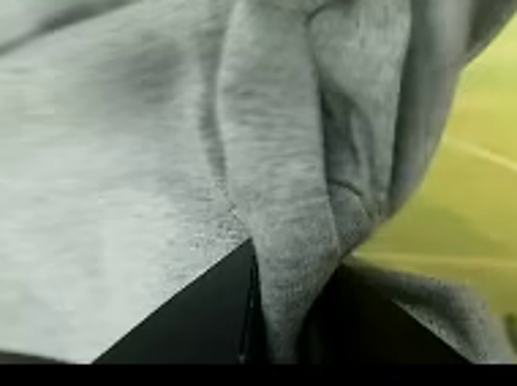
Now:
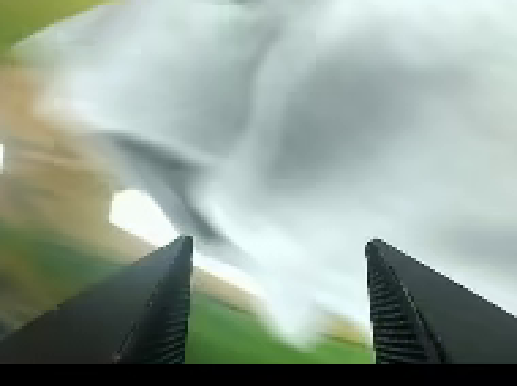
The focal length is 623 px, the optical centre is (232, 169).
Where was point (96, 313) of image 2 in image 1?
on the gripper
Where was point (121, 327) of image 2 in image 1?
on the gripper
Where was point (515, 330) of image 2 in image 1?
on the gripper
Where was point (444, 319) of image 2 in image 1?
on the gripper
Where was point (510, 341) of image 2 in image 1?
on the gripper
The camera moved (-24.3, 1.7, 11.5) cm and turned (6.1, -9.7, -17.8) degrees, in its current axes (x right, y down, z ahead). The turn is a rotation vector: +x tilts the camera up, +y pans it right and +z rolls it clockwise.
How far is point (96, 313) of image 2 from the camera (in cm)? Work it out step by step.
Match in image 1: it moves with the camera, so can't triangulate
Estimated depth ≈ 12.1 cm
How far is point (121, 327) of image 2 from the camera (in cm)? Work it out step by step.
Match in image 1: it moves with the camera, so can't triangulate
Estimated depth ≈ 12.1 cm
